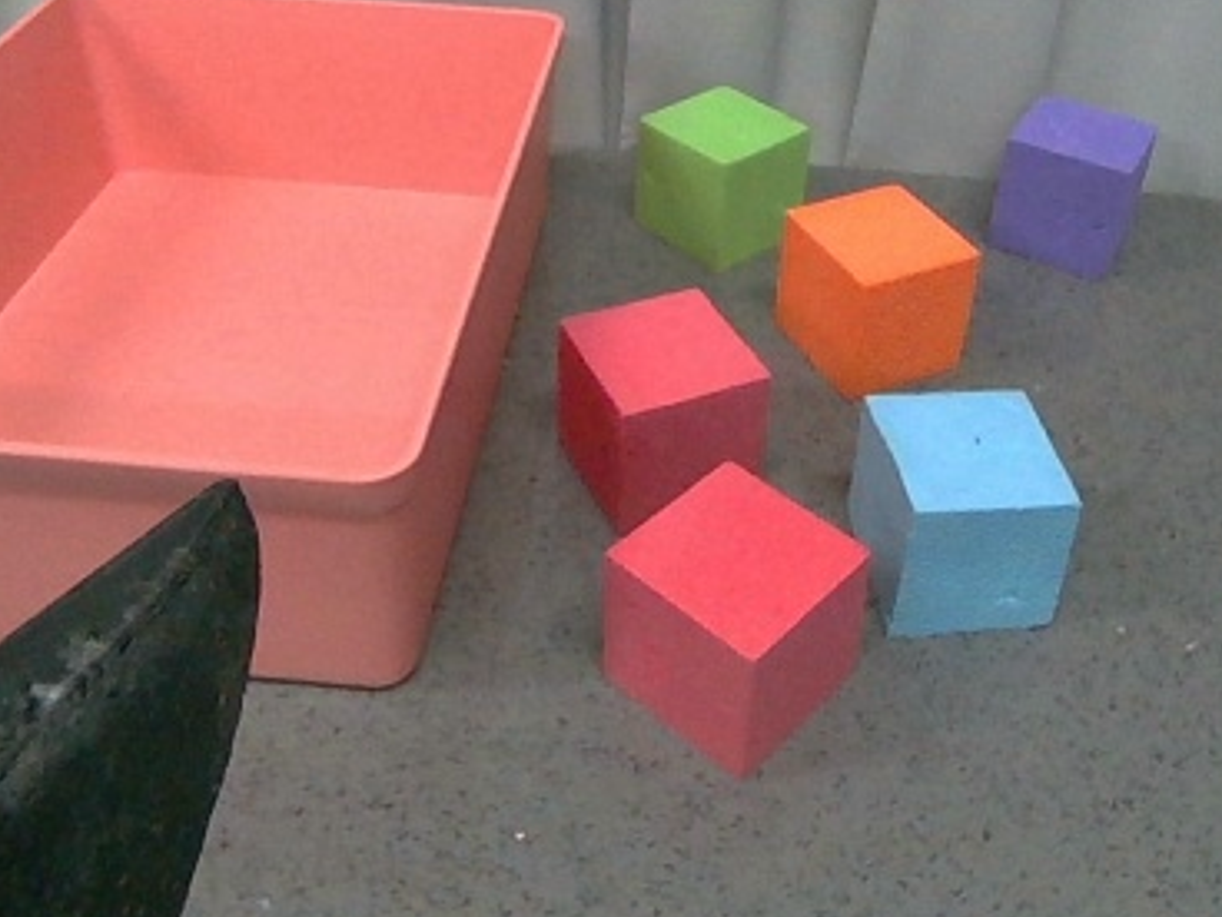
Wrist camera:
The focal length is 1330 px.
Query: To pick up the red cube near <735, 589>, how wide is it across? In centimeters, please. Leave out the unit.
Result: 8.5
Query: What is the depth value of the red cube near <735, 589>? In centimeters, please. Leave out the unit.
Result: 39.6
